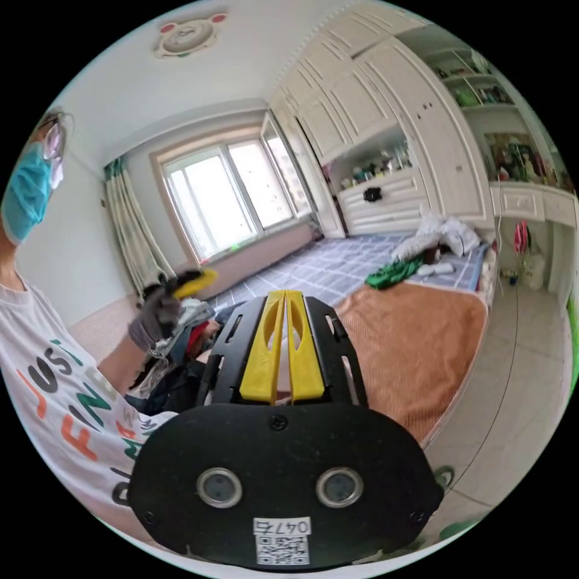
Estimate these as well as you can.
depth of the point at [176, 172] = 2350 mm
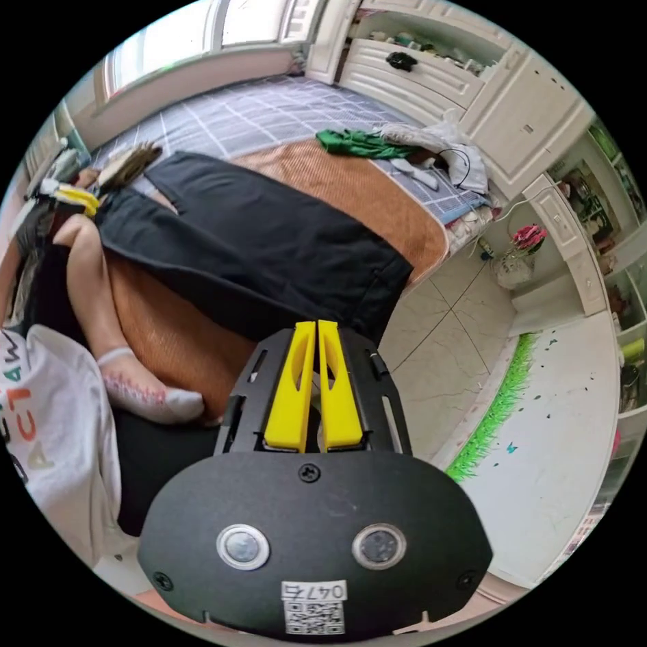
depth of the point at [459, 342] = 1523 mm
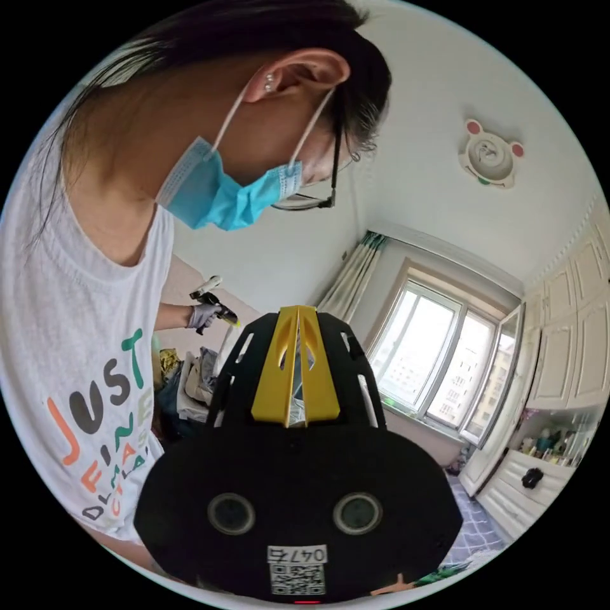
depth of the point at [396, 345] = 2961 mm
